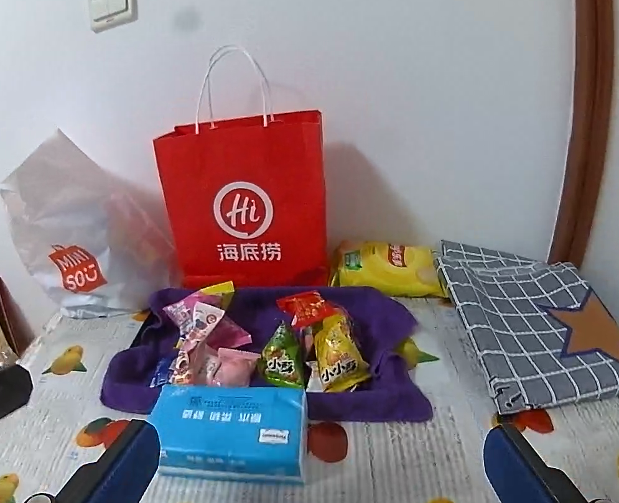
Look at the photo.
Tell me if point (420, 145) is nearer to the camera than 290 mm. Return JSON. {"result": false}
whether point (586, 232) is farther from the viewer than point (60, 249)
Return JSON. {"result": true}
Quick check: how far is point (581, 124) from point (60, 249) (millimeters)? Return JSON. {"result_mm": 881}
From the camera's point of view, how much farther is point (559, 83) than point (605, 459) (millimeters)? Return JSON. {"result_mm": 244}
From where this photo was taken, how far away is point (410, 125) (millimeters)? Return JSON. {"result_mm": 587}
